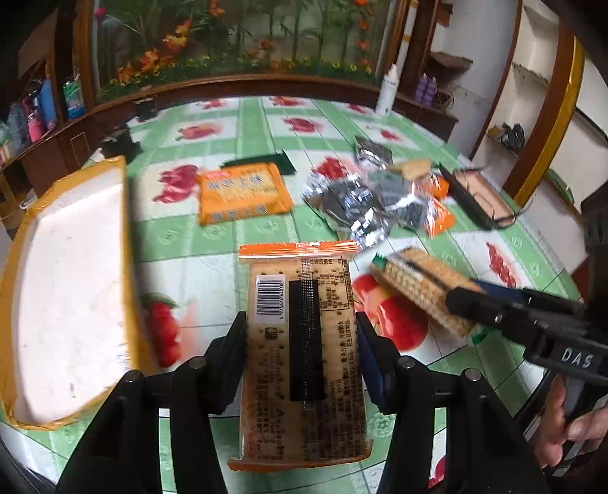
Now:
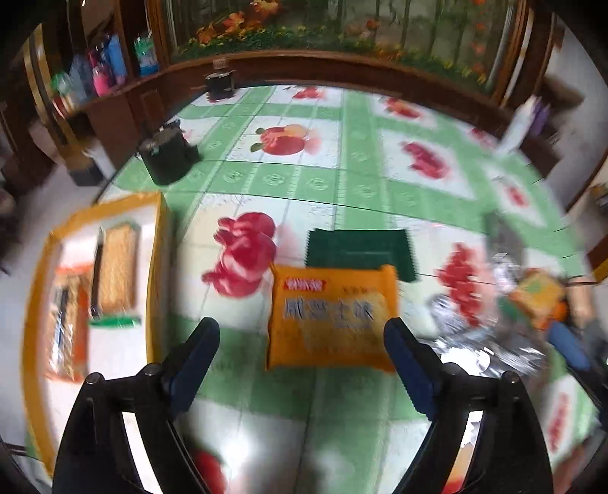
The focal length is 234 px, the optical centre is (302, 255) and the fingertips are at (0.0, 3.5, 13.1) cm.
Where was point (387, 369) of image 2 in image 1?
[283, 209]
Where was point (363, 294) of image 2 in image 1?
[255, 172]
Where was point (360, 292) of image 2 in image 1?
[252, 172]
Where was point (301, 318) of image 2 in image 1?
[217, 188]
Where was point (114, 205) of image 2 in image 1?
[90, 171]
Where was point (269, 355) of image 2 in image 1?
[201, 212]
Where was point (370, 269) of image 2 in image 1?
[259, 164]
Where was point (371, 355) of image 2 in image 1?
[267, 197]
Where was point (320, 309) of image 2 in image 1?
[229, 182]
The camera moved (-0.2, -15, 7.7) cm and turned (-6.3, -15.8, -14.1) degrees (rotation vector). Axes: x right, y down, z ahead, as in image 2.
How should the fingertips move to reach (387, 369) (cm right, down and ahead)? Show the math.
In image 1: (283, 209)
Lens distortion: too large to triangulate
Depth by eye ≈ 14.6 cm
Right of the camera ≈ 6.1 cm
Down from the camera ≈ 8.2 cm
From the fingertips = (right, down, depth) − fingertips = (6.1, 8.2, 14.6) − (0.0, 3.5, 13.1) = (6.1, 4.7, 1.5) cm
Is that point where the fingertips would close? no
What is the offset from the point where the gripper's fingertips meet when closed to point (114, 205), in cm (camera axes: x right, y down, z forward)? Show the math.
In image 1: (90, 171)
Lens distortion: too large to triangulate
Depth by eye ≈ 17.6 cm
Right of the camera ≈ -19.0 cm
Down from the camera ≈ -5.1 cm
From the fingertips = (right, down, depth) − fingertips = (-19.0, -5.1, 17.6) − (0.0, 3.5, 13.1) = (-19.0, -8.6, 4.5) cm
Is that point where the fingertips would close? no
